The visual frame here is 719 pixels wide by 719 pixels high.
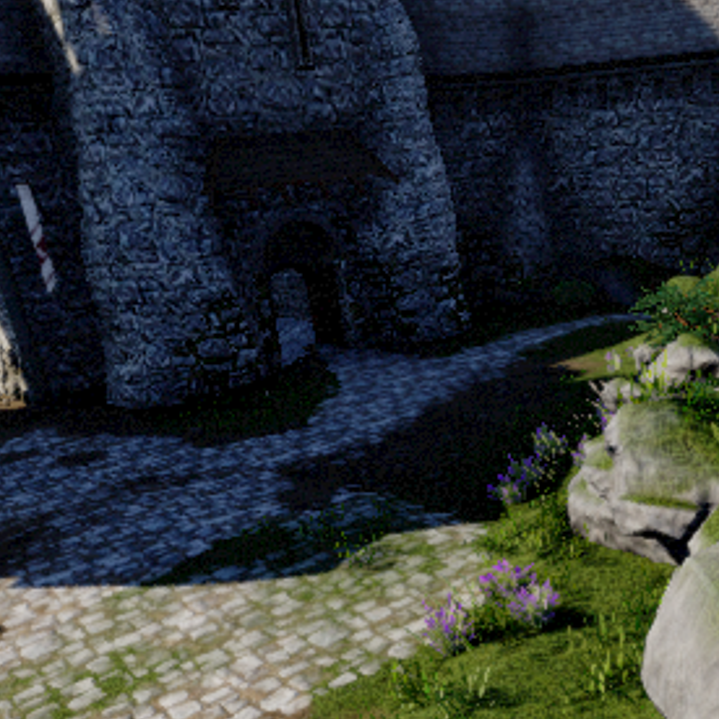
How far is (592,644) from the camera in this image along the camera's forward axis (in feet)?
28.1

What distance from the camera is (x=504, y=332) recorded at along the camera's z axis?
2855cm

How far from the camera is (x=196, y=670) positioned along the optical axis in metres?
10.2

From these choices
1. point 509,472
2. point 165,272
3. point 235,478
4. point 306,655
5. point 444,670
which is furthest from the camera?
point 165,272

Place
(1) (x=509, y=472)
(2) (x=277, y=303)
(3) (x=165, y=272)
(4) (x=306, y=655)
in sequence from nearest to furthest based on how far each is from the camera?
(4) (x=306, y=655)
(1) (x=509, y=472)
(3) (x=165, y=272)
(2) (x=277, y=303)

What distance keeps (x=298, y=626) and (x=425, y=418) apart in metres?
9.84

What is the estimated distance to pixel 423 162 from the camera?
2851cm

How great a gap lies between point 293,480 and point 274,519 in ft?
8.44

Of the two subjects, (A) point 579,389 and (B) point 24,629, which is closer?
(B) point 24,629

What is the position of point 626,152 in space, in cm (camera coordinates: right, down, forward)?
(992, -734, 3185)

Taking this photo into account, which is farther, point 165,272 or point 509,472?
point 165,272

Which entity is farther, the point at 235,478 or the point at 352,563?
the point at 235,478

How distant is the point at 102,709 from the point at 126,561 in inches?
162

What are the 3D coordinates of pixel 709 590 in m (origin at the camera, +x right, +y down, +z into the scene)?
(2.25, 1.46, 4.95)

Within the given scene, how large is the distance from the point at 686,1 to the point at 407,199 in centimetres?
1155

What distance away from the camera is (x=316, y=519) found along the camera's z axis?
14257mm

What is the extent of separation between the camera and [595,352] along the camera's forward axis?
24.3 metres

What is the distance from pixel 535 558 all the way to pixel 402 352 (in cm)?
1631

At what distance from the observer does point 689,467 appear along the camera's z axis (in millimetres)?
9316

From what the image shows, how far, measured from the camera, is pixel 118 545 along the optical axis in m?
14.3

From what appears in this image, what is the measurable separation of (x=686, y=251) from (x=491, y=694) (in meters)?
27.1

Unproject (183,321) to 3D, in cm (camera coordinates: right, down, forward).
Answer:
(-464, -77, 2426)

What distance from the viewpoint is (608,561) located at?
33.9ft
